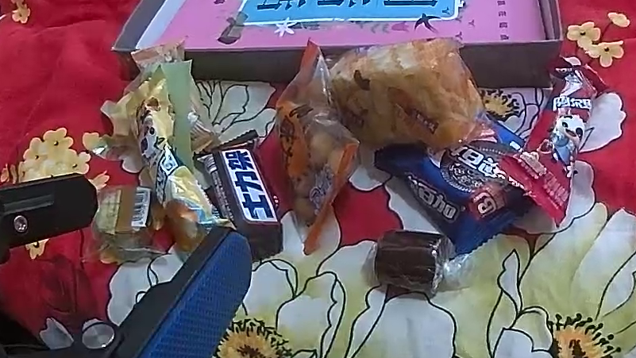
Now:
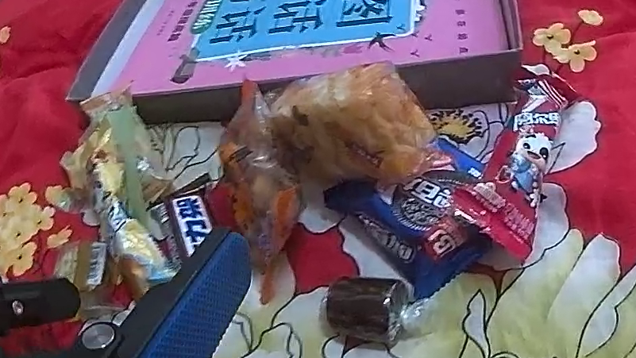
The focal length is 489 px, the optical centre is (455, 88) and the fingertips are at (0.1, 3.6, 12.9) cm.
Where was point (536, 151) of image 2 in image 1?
[573, 130]
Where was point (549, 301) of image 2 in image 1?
[576, 264]
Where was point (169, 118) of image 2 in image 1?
[217, 75]
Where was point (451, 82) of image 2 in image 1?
[492, 65]
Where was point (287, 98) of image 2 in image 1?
[347, 63]
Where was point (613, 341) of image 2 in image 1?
[630, 303]
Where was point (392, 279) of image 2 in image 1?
[437, 234]
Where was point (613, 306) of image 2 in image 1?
[631, 272]
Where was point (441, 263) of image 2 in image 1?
[482, 224]
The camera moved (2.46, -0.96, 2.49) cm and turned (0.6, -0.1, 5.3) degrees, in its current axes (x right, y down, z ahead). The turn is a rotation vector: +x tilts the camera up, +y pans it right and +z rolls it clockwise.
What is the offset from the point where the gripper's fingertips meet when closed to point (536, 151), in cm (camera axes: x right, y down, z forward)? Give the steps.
In image 1: (573, 130)
Lens distortion: small
Corrected for the turn = (573, 130) rotated by (-0.6, 0.1, -5.3) degrees = (578, 124)
Parallax in x = 578 − 536 = 42 px
Pixels from centre = 578 − 455 = 123 px
Depth = (focal length × move right − pixels from centre × move ahead) / parallax = (489 × 2.46 − 123 × 2.49) / 42 = (1202.94 − 306.27) / 42 = 896.67 / 42 = 21.3 cm
Right of the camera = (x − centre x) × depth / focal length = (536 − 455) × 21.3 / 489 = 3.5 cm
Down from the camera = (y − centre y) × depth / focal length = (151 − 88) × 21.3 / 489 = 2.7 cm
Offset = (right, down, depth) − fingertips = (3.5, 2.7, 21.3) − (0.1, 3.6, 12.9) = (3.4, -0.9, 8.4) cm
Between the fingers? no
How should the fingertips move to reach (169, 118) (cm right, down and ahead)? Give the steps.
In image 1: (217, 75)
Lens distortion: too large to triangulate
Depth by eye ≈ 26.5 cm
Right of the camera ≈ -17.7 cm
Down from the camera ≈ 1.8 cm
Offset = (right, down, depth) − fingertips = (-17.7, 1.8, 26.5) − (0.1, 3.6, 12.9) = (-17.8, -1.8, 13.6) cm
Between the fingers? no
